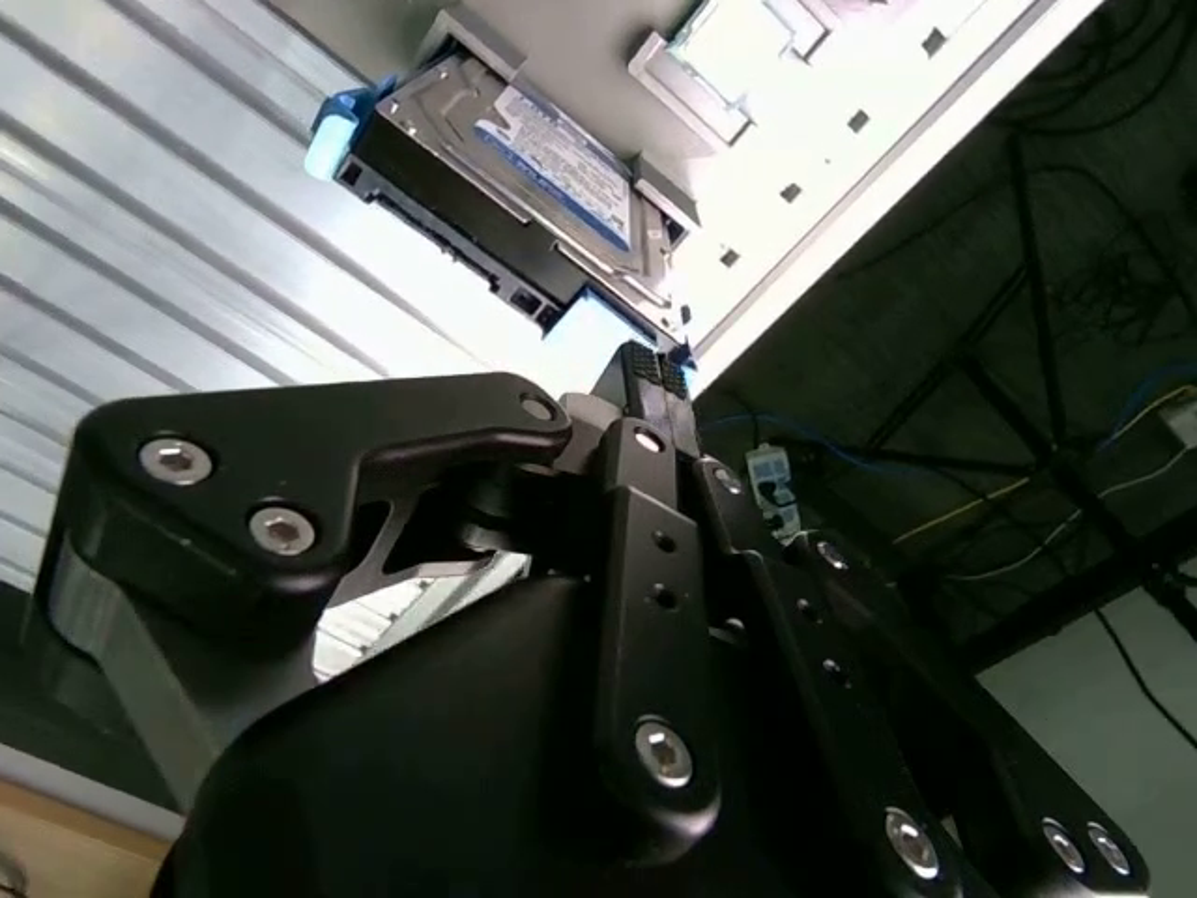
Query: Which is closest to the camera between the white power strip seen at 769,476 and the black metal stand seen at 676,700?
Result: The black metal stand.
